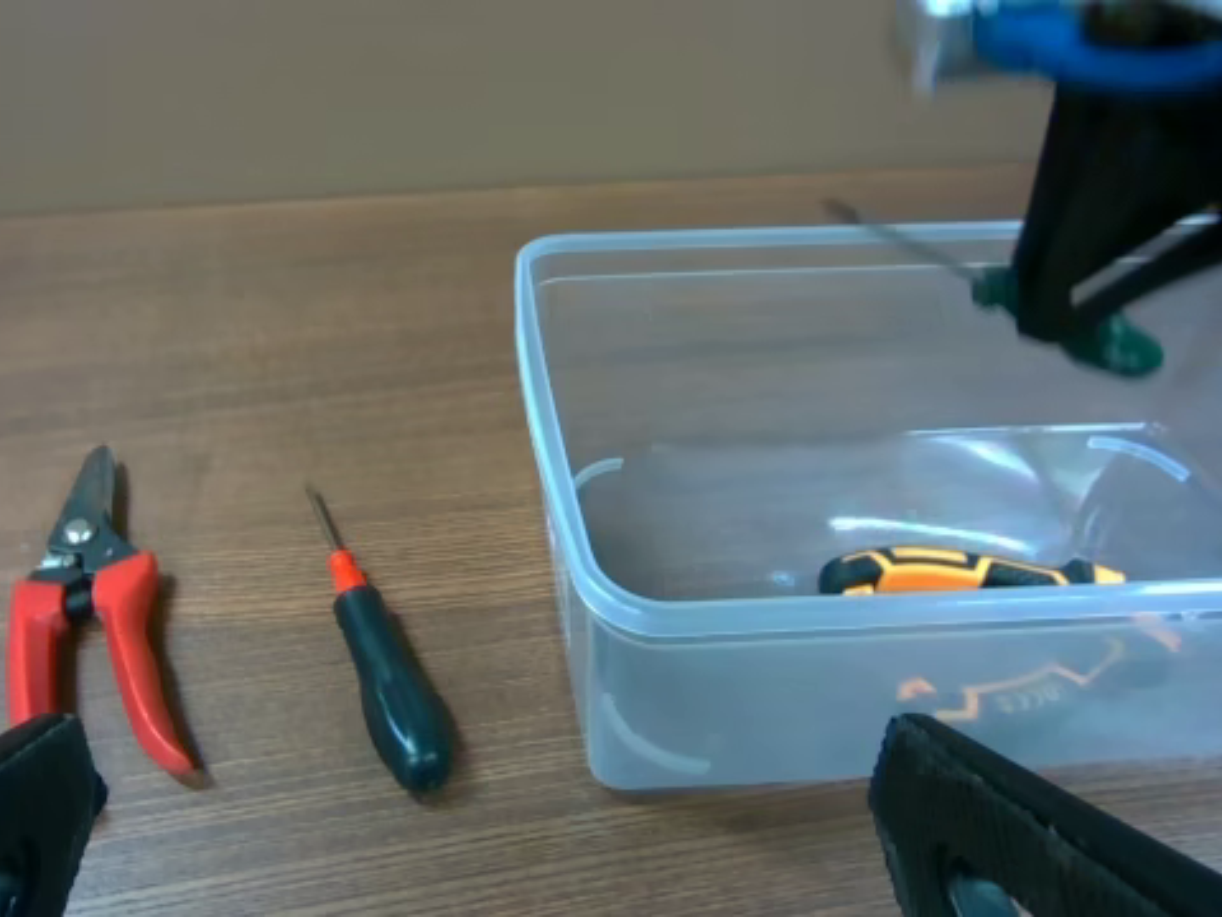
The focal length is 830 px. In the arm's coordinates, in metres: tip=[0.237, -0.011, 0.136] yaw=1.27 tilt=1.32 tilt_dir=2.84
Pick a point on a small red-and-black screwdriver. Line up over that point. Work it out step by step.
Small red-and-black screwdriver: pixel (383, 689)
Where the gripper would land: below the picture
Offset right in the picture ≈ -0.034 m
Offset up in the picture ≈ 0.098 m
Picture right, in the arm's axes = (cos(yaw), sin(yaw)) = (cos(1.27), sin(1.27)) = (0.296, 0.955)
Picture up, in the arm's axes = (-sin(yaw), cos(yaw)) = (-0.955, 0.296)
Move = offset right × picture right + offset up × picture up = -0.034 × (0.296, 0.955) + 0.098 × (-0.955, 0.296) = (-0.104, -0.003) m
Goal = tip + move = (0.237, -0.011) + (-0.104, -0.003) = (0.133, -0.014) m
Distance to move = √((-0.104)² + (-0.003)²) = 0.104 m
Already lined up (within 0.02 m)? 0.104 ≥ 0.02, so no
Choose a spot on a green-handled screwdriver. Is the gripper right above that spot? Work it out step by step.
Green-handled screwdriver: pixel (1108, 345)
Where the gripper would land: below the picture
Offset right in the picture ≈ 0.200 m
Offset up in the picture ≈ 0.177 m
Picture right, in the arm's axes = (cos(yaw), sin(yaw)) = (cos(1.27), sin(1.27)) = (0.296, 0.955)
Picture up, in the arm's axes = (-sin(yaw), cos(yaw)) = (-0.955, 0.296)
Move = offset right × picture right + offset up × picture up = 0.200 × (0.296, 0.955) + 0.177 × (-0.955, 0.296) = (-0.110, 0.243) m
Goal = tip + move = (0.237, -0.011) + (-0.110, 0.243) = (0.127, 0.232) m
Distance to move = √((-0.110)² + 0.243²) = 0.267 m
Lined up (within 0.02 m)? 0.267 ≥ 0.02, so no
